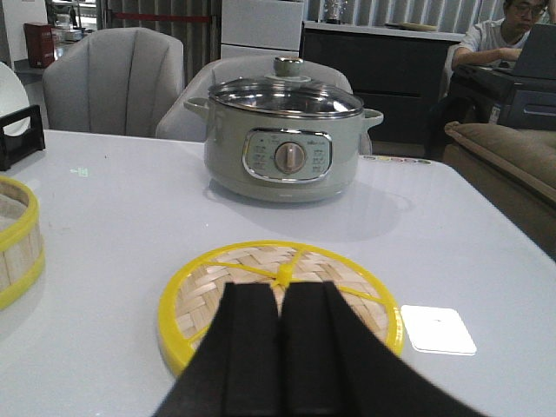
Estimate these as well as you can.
camera-to-pixel (158, 276) distance (inches) ... 17.7
distance between pixel (15, 320) and pixel (547, 169) (inches) ... 50.5
range to pixel (237, 175) (inches) ... 23.8
pixel (479, 321) distance from lens (inches) ... 16.8
larger camera distance pixel (15, 320) or pixel (40, 235) ... pixel (40, 235)
Distance (pixel (158, 276), pixel (479, 321)) (inches) ... 12.9
range to pixel (547, 169) (inches) ... 46.7
